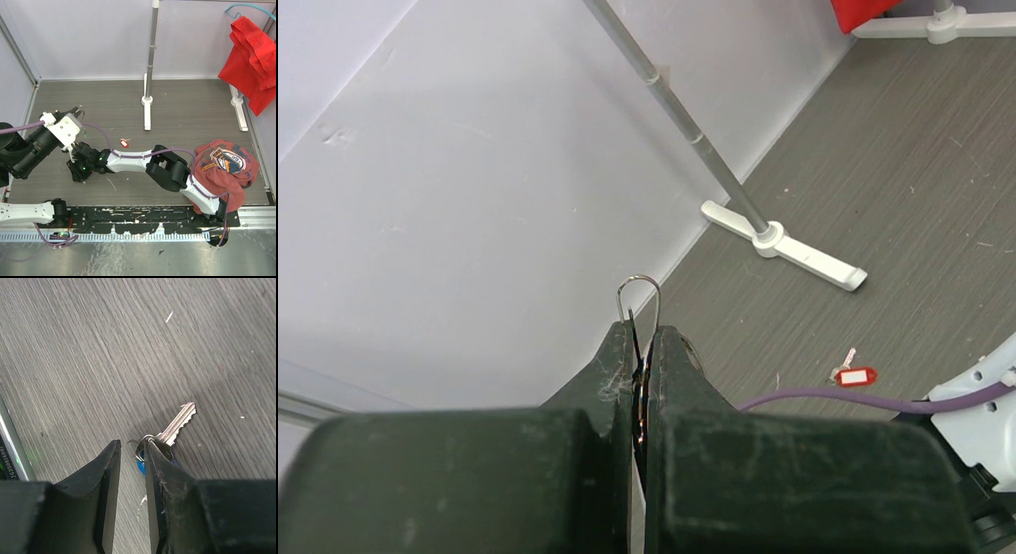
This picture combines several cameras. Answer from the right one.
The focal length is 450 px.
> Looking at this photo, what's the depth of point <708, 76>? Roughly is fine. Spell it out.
eight hundred millimetres
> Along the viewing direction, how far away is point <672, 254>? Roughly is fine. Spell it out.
nine hundred seven millimetres
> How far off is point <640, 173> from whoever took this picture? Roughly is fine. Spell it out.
eight hundred twelve millimetres
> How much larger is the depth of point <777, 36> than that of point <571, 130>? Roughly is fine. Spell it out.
one hundred fifteen millimetres
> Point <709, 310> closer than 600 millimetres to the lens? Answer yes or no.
no
